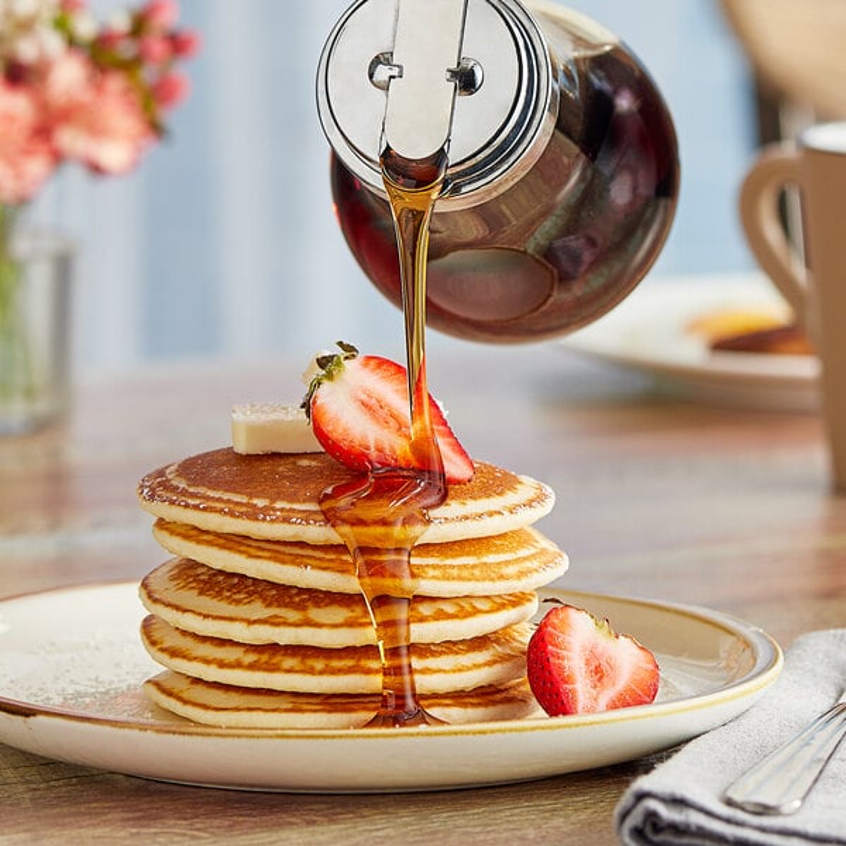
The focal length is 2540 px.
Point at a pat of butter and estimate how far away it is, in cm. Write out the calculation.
Position in the image: (272, 430)
Opposite edges: (233, 425), (319, 442)
Span in pixels = √((319 − 233)² + (442 − 425)²) = 88 px
True span ≈ 2.4 cm
Depth = focal length × true span ÷ span in pixels = 2540 × 2.4 ÷ 88 = 69.3 cm
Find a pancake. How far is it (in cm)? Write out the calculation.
Position in the image: (302, 485)
Opposite edges: (138, 491), (550, 508)
Span in pixels = √((550 − 138)² + (508 − 491)²) = 412 px
True span ≈ 10.7 cm
Depth = focal length × true span ÷ span in pixels = 2540 × 10.7 ÷ 412 = 66.0 cm
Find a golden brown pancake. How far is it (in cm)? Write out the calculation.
Position in the image: (337, 568)
Opposite edges: (160, 543), (566, 568)
Span in pixels = √((566 − 160)² + (568 − 543)²) = 407 px
True span ≈ 10.5 cm
Depth = focal length × true span ÷ span in pixels = 2540 × 10.5 ÷ 407 = 65.5 cm
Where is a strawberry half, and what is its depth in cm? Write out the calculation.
Position in the image: (374, 415)
Opposite edges: (315, 377), (471, 477)
Span in pixels = √((471 − 315)² + (477 − 377)²) = 185 px
True span ≈ 4.9 cm
Depth = focal length × true span ÷ span in pixels = 2540 × 4.9 ÷ 185 = 67.3 cm
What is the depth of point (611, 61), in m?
0.705
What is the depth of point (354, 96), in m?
0.633
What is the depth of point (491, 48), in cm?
63.4
